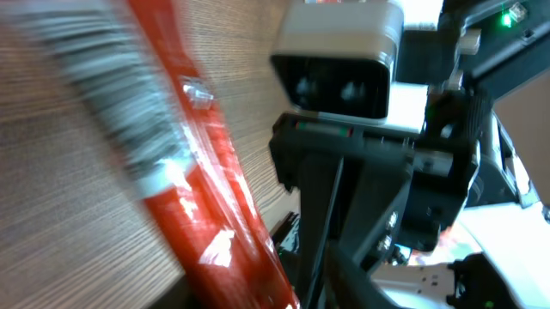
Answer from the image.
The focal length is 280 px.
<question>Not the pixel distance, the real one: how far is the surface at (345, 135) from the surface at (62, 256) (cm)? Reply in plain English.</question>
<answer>The distance is about 22.3 centimetres.</answer>
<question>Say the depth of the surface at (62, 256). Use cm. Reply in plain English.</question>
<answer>20.6 centimetres.</answer>
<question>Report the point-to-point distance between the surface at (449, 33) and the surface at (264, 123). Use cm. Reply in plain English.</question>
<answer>Approximately 37.9 centimetres.</answer>
